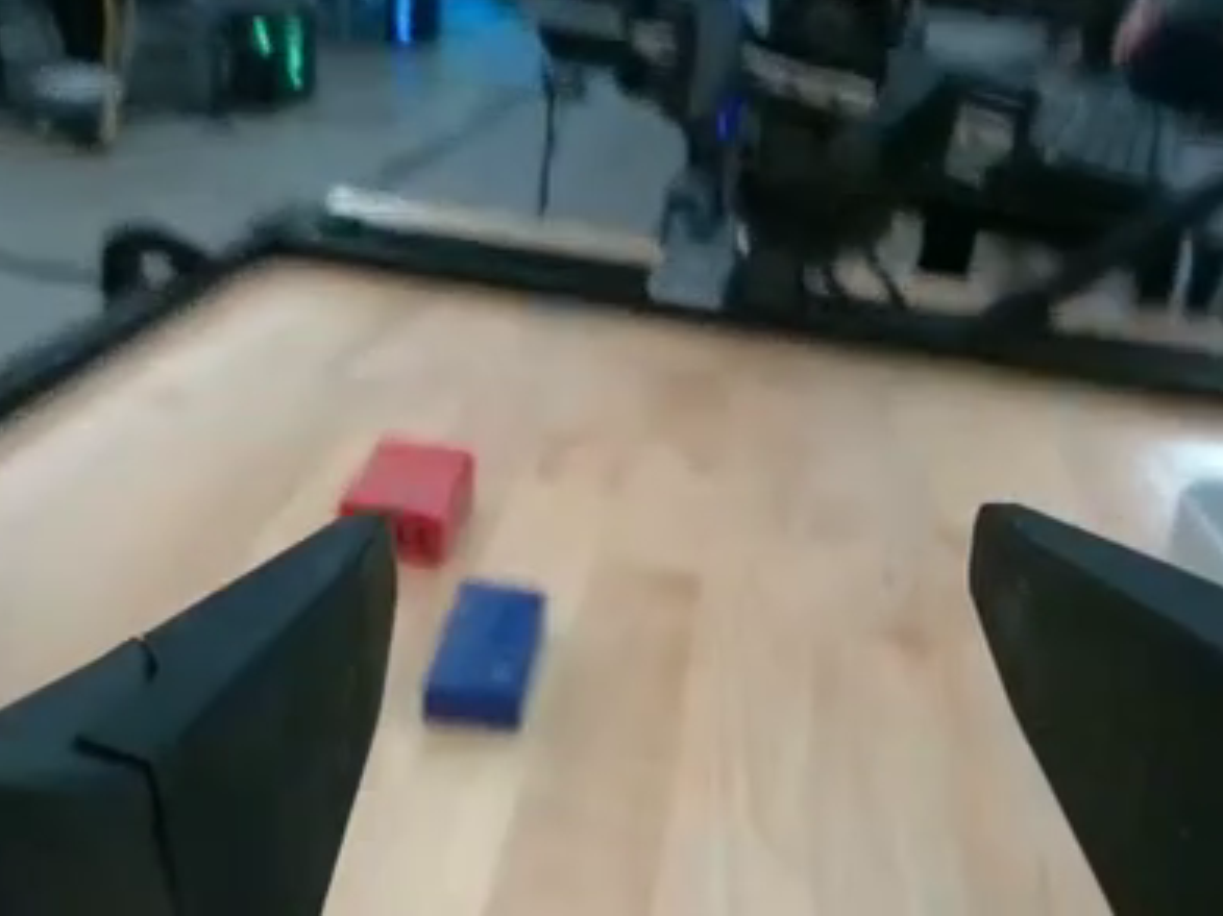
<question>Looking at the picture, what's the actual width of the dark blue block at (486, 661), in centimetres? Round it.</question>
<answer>3 cm.</answer>
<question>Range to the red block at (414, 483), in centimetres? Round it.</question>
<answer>44 cm.</answer>
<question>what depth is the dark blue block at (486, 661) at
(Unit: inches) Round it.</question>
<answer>14 in.</answer>
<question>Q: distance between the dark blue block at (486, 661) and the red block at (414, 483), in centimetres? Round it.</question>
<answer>10 cm.</answer>
